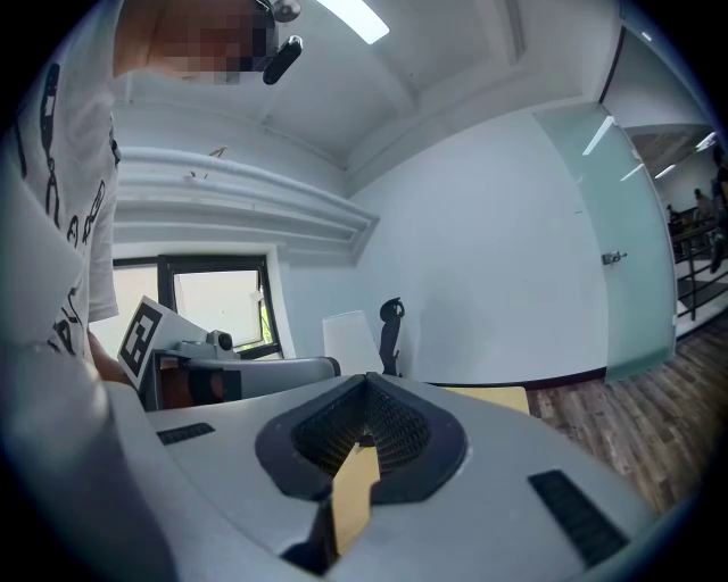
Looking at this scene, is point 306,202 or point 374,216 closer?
point 306,202

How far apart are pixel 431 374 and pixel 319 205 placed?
6.364ft

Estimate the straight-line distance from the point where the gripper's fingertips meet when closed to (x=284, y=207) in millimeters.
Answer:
1458

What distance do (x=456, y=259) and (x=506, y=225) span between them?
503 millimetres

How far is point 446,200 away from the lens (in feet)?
4.50

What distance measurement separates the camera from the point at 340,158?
2162 mm

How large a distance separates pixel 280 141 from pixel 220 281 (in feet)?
5.46

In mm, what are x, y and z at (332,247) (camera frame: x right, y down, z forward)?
(-364, -490, 1894)

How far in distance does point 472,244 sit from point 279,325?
5.922 feet

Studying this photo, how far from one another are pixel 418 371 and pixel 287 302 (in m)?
1.45

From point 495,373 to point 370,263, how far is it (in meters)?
1.67

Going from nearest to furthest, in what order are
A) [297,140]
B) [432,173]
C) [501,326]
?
1. [501,326]
2. [432,173]
3. [297,140]

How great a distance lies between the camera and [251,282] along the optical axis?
149.1 cm

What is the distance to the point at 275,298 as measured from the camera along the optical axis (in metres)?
1.42

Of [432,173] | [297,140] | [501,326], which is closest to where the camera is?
[501,326]

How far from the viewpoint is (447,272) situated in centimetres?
143.3

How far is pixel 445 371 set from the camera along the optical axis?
4.873ft

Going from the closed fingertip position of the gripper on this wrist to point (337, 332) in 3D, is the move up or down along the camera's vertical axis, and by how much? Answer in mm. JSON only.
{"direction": "down", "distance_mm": 49}

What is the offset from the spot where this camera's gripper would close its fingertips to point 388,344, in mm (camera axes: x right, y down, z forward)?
(181, 350, 1122)

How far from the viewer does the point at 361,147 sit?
195.1 centimetres

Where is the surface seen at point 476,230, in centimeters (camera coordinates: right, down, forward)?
(92.7, -50.4, 124.8)

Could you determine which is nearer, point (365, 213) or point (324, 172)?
point (365, 213)

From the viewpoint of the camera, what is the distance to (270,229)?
1.35 meters

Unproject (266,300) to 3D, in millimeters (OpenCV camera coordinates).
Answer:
(-909, 94, 1467)

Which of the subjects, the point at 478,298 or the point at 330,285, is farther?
the point at 330,285

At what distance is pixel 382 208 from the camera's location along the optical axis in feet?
5.91

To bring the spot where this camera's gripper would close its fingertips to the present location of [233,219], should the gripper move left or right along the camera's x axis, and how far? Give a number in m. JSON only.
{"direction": "left", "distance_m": 1.025}
